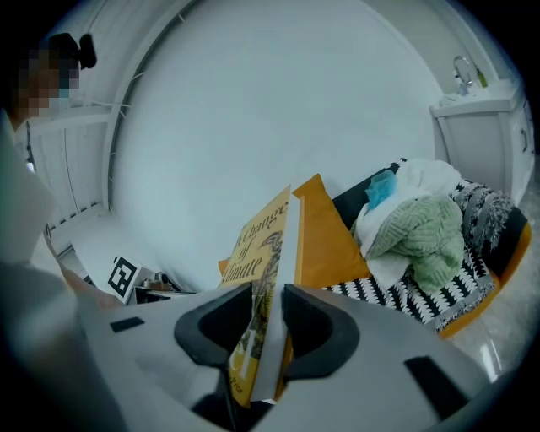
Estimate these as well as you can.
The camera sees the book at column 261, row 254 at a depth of 0.130m.
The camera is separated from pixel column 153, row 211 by 1.081m.
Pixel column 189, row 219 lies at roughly 0.977m from the camera.
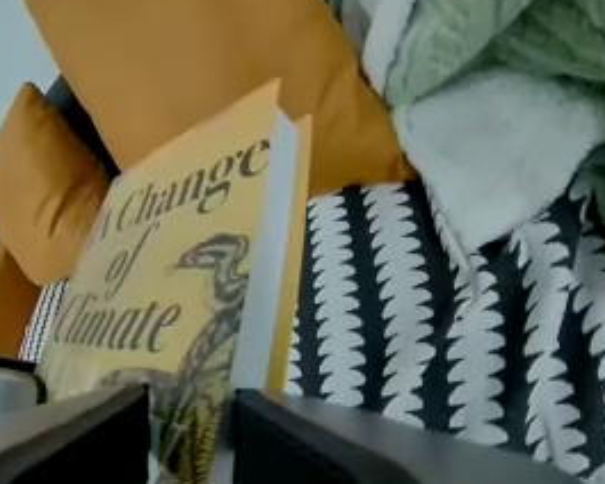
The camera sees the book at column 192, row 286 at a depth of 0.122m.
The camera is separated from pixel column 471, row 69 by 0.272m.
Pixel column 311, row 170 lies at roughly 0.340m from the camera.
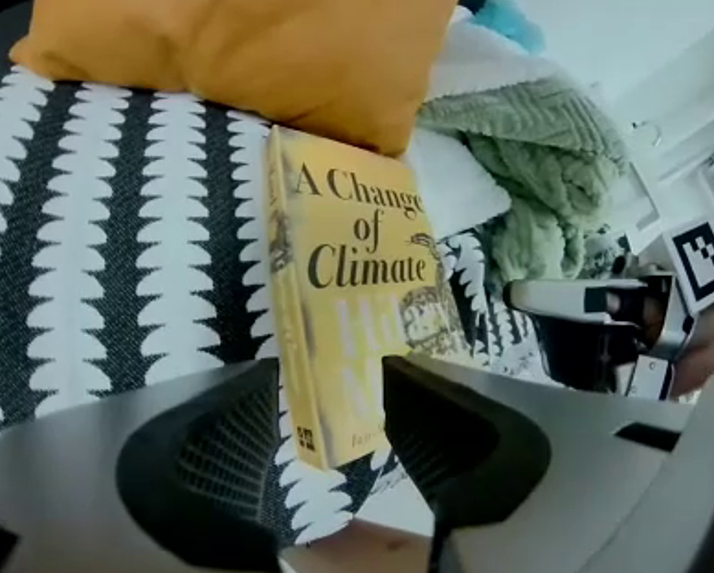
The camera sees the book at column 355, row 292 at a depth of 0.193m.
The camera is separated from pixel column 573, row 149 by 0.257m.
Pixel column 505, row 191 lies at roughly 0.337m from the camera.
